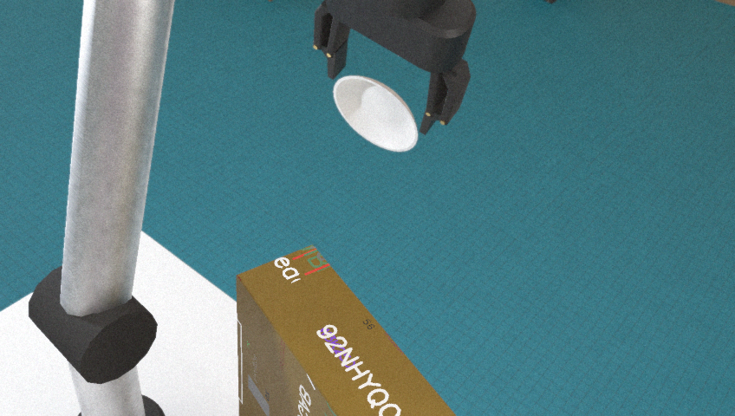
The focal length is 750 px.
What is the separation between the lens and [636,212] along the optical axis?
2209mm

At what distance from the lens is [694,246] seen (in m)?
2.12

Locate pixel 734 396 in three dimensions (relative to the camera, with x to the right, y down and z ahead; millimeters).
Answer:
(857, 440, 1748)

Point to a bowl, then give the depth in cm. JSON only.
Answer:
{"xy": [376, 113], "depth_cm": 75.1}

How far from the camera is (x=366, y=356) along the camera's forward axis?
45.0 cm

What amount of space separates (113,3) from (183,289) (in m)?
0.48

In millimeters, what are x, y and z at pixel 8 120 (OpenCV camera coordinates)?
(-1066, -258, 2223)

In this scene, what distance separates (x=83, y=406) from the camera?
0.62 metres

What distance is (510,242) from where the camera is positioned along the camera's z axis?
6.754 ft

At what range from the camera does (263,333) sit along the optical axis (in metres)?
0.48

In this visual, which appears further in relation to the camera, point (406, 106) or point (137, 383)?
point (406, 106)

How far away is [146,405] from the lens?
0.70 meters

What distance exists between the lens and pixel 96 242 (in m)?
0.51

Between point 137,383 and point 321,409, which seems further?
point 137,383

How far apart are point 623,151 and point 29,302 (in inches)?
85.84

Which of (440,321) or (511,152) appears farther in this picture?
(511,152)

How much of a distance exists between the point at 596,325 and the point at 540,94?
103.4 centimetres

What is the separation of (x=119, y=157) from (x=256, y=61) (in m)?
2.19
